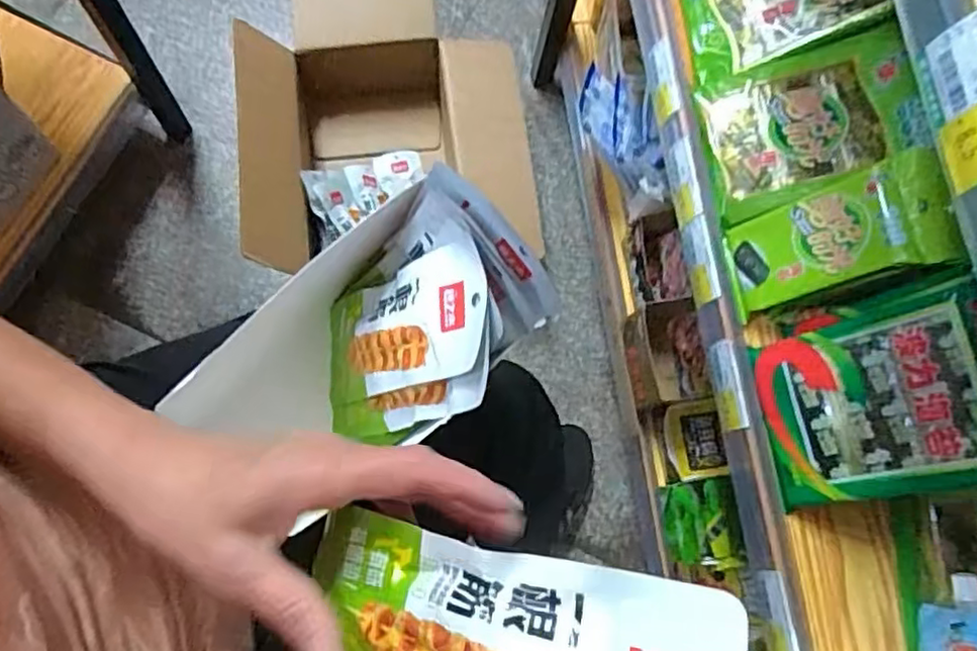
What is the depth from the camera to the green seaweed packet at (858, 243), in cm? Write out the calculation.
Opposite edges: (726, 261), (950, 201)
Real size parallel to the image plane ≈ 18.6 cm
Apparent size = √((950 − 726)² + (261 − 201)²) = 232 px
Focal length ≈ 670 px
Depth = focal length × real size ÷ apparent size = 670 × 18.6 ÷ 232 = 53.7 cm
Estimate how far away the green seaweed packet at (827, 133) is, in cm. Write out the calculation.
Opposite edges: (707, 159), (917, 84)
Real size parallel to the image plane ≈ 19.1 cm
Apparent size = √((917 − 707)² + (159 − 84)²) = 223 px
Depth = focal length × real size ÷ apparent size = 670 × 19.1 ÷ 223 = 57.4 cm
